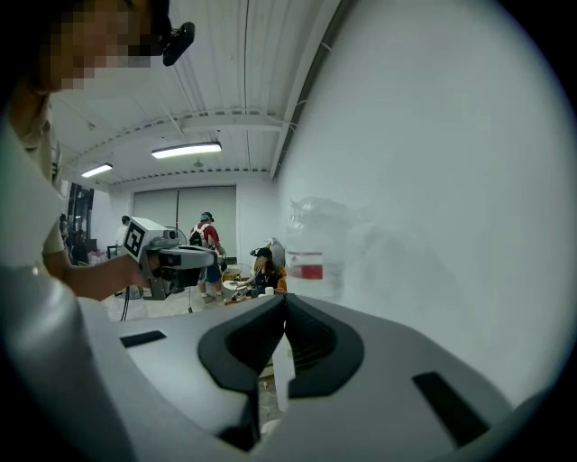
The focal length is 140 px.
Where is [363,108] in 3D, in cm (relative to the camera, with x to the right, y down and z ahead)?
(39.4, -63.5, 53.3)

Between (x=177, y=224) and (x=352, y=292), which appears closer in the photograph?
(x=352, y=292)

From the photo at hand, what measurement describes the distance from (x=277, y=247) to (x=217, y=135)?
2417 mm

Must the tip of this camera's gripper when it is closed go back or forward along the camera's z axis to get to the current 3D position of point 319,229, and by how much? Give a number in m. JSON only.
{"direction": "forward", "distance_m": 0.398}

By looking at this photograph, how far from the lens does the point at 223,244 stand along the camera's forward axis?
3785 millimetres

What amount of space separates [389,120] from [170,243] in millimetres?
850

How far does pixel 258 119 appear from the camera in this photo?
1.734m

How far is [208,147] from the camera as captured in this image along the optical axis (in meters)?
1.820

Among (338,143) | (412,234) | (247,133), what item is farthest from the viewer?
(247,133)

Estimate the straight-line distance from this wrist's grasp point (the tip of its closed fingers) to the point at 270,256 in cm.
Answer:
171.4

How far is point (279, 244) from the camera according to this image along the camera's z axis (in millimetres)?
2614

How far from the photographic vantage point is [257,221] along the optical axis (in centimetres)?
377.9

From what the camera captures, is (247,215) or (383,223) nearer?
(383,223)

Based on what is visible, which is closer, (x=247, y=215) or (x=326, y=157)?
(x=326, y=157)

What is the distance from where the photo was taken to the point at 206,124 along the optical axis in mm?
1556

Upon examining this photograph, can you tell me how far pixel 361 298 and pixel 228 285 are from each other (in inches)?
78.12

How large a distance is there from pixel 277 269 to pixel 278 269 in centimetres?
2.0

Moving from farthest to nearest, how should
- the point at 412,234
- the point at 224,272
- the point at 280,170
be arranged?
the point at 280,170
the point at 224,272
the point at 412,234

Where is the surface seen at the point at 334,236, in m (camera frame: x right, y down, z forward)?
(0.167, 0.034, 0.501)

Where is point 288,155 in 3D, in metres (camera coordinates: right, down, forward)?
(-0.016, -1.360, 2.389)

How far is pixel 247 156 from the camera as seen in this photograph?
3.048 m

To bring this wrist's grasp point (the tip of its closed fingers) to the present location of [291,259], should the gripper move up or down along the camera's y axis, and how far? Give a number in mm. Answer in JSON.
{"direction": "down", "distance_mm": 79}

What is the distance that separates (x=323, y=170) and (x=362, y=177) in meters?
0.511

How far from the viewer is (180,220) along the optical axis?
362.1cm

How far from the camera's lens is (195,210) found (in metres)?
3.724

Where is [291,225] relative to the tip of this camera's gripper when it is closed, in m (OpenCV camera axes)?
(0.015, -0.065, 0.478)

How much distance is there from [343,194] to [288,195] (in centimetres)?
178.3
